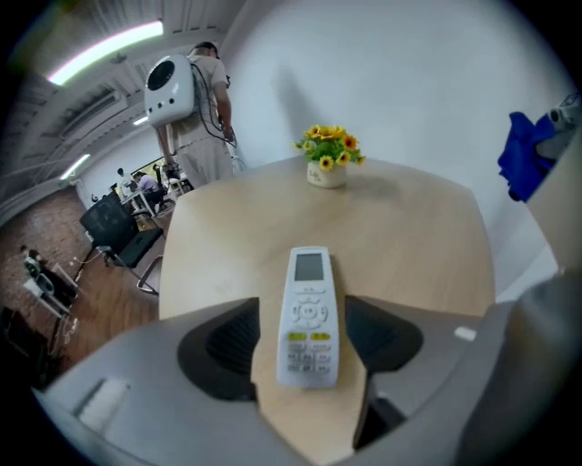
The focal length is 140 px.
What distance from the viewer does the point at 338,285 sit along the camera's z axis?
6.05 inches

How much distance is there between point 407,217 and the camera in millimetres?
228

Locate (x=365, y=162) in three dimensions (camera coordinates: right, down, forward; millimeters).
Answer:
(341, -328, 573)

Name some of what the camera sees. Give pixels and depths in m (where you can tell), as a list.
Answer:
- white remote control [310, 313]: 0.129 m
- cloth [520, 158]

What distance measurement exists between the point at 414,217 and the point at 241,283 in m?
0.336

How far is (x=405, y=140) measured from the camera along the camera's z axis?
0.495 m

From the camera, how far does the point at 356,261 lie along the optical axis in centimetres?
17.5

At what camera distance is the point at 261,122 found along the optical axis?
134.8 cm

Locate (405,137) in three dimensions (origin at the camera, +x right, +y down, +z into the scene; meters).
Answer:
(0.553, -0.463, 0.488)

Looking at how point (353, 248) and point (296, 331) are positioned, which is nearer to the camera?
point (296, 331)

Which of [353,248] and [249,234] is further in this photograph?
[249,234]

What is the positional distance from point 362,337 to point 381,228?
18.0cm

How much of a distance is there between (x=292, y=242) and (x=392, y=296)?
15.8cm

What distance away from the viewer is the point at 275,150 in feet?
4.724

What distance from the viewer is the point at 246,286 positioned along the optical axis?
0.552 feet

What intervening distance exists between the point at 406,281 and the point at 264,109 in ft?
5.881

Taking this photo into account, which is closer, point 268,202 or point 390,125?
point 268,202

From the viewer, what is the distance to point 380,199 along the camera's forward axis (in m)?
0.291
